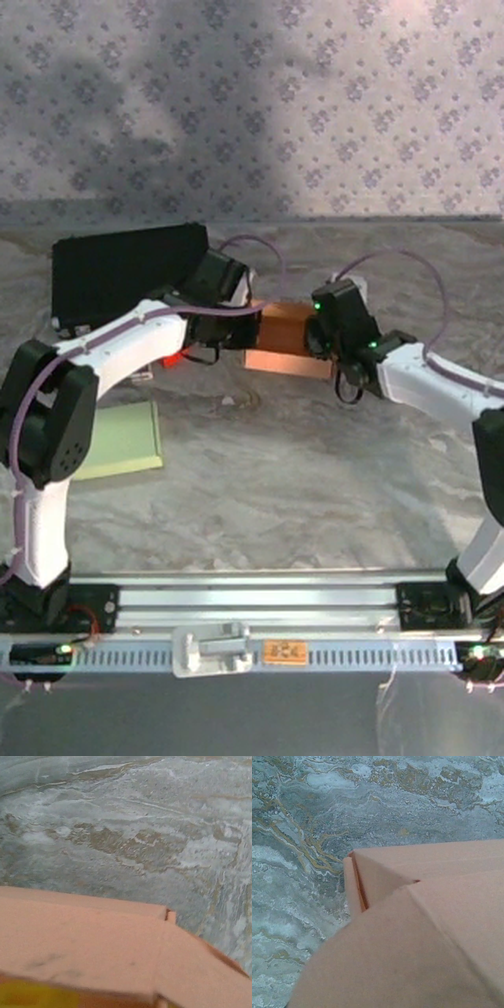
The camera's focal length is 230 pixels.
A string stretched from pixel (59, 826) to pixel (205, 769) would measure 171 millimeters.
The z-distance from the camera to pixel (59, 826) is 254 millimeters.
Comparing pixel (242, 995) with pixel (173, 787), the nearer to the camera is pixel (242, 995).
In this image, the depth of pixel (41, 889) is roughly 230 millimeters.
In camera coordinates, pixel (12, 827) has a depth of 263 millimeters.
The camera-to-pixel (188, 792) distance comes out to 247 millimeters.
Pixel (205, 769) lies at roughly 254 millimeters from the camera.
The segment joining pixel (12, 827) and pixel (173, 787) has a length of 187 millimeters.
